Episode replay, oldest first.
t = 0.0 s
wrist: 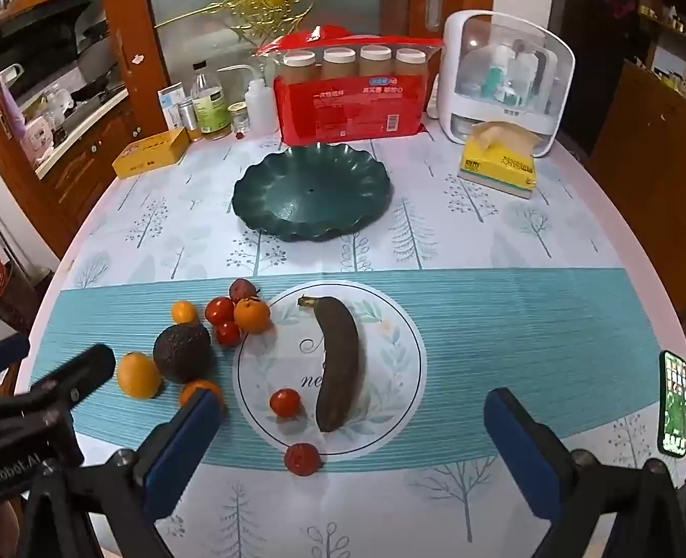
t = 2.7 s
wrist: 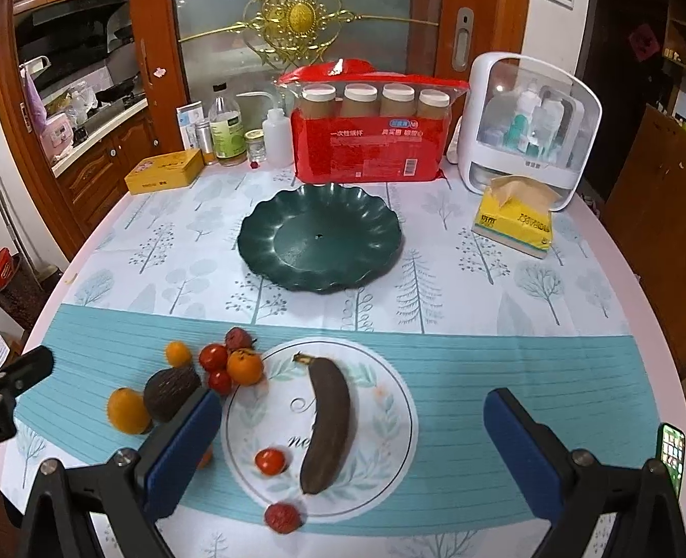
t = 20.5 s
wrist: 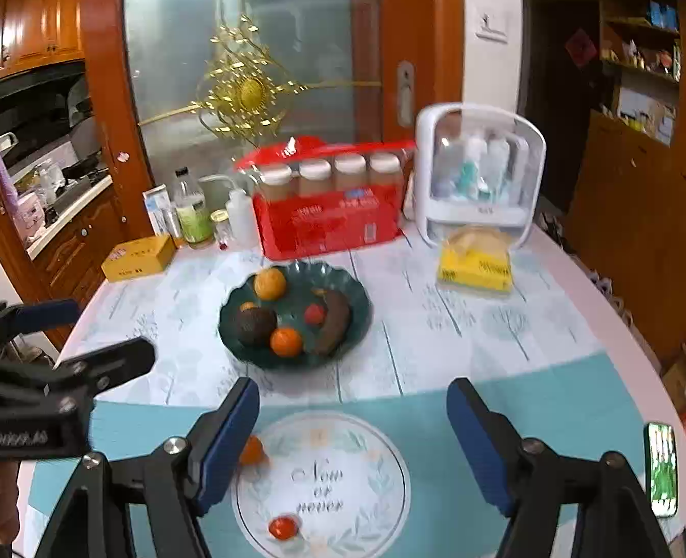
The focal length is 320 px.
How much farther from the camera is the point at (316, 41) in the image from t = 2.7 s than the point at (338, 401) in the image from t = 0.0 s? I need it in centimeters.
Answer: 27.8 cm
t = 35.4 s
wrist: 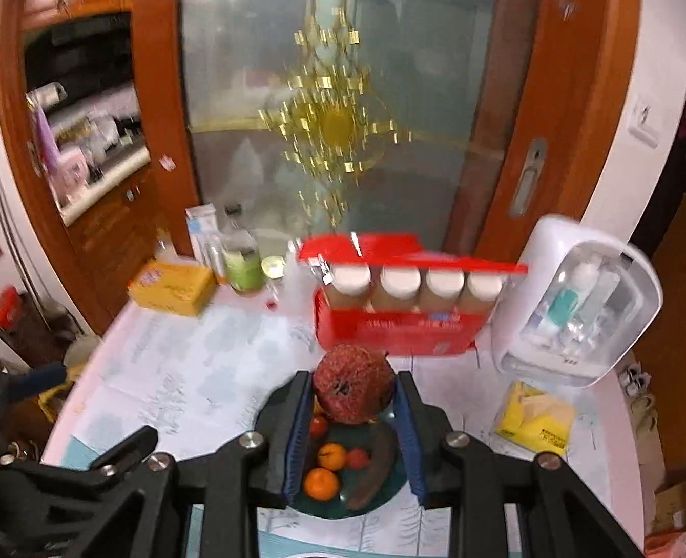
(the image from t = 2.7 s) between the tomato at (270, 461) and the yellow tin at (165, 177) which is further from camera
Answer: The yellow tin
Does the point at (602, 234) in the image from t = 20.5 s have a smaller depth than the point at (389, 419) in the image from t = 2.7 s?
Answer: No
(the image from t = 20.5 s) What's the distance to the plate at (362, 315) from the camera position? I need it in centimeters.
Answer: 47.0 cm
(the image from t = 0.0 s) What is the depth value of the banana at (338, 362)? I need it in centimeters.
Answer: 28.2 cm
